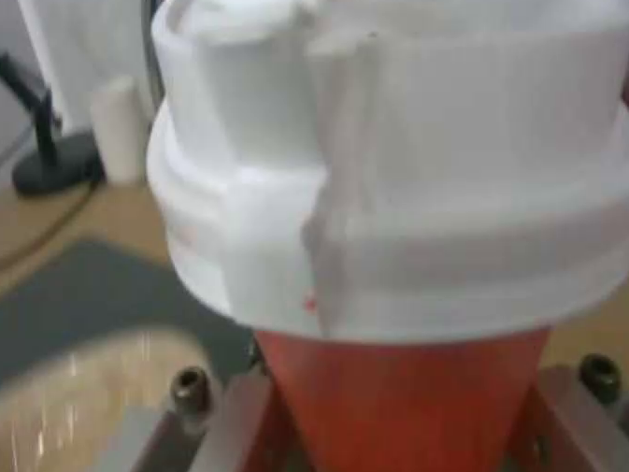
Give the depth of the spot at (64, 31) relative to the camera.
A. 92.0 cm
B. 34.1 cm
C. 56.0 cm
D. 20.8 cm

A

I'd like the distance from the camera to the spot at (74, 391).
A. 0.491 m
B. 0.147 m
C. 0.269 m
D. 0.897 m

C

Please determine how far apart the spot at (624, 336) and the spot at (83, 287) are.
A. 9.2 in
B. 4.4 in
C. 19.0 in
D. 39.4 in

C

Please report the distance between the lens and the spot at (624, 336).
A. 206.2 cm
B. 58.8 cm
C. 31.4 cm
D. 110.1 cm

C

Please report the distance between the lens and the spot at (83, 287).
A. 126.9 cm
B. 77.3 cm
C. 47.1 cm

C

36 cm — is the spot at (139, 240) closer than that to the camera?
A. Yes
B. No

B

